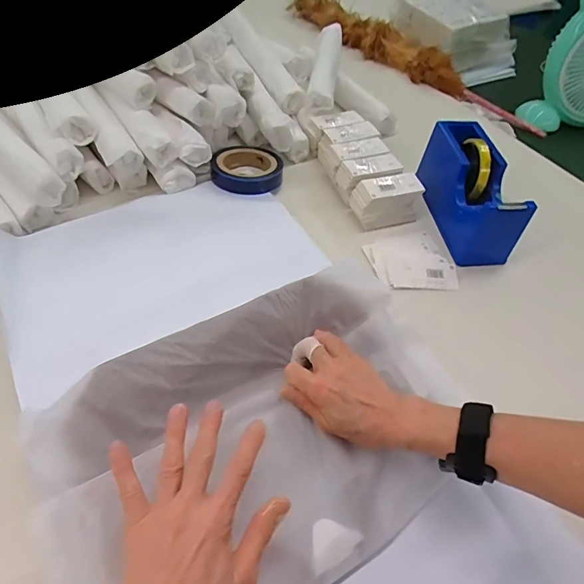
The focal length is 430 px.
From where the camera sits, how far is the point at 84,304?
20.10 inches

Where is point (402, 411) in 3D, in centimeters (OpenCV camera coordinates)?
(9.5, 10.3, 37.4)

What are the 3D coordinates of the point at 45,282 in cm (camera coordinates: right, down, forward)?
(-28.8, -1.1, 50.8)

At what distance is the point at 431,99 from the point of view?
2.993 ft

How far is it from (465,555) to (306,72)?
2.456ft

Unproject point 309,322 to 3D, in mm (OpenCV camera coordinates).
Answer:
(19, 33, 458)

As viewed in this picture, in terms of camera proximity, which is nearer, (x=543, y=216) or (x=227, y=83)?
(x=227, y=83)

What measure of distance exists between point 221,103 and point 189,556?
57.4 centimetres

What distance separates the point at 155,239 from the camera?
58.2cm

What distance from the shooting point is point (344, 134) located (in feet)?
2.243

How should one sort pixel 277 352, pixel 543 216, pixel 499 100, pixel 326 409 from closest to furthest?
pixel 326 409, pixel 277 352, pixel 543 216, pixel 499 100

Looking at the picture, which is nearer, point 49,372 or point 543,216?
point 49,372

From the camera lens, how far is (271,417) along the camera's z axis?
0.403 meters

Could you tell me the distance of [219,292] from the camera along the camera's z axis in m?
0.548

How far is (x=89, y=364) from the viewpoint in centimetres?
47.4

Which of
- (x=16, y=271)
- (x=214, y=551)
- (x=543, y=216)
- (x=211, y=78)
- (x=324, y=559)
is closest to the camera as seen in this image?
(x=214, y=551)

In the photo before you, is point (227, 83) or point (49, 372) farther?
point (227, 83)

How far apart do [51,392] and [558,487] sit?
0.450 m

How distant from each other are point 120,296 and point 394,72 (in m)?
0.769

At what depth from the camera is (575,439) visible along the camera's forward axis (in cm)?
29.6

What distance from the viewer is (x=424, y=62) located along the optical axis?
91.2cm

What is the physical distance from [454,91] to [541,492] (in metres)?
0.832

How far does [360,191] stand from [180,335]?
34.3cm
